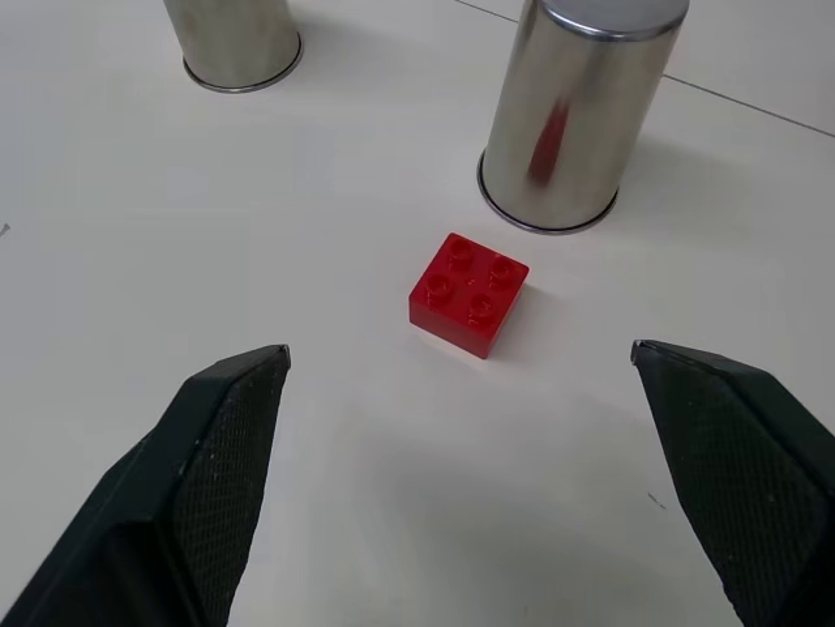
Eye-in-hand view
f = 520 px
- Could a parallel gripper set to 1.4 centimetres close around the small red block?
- no
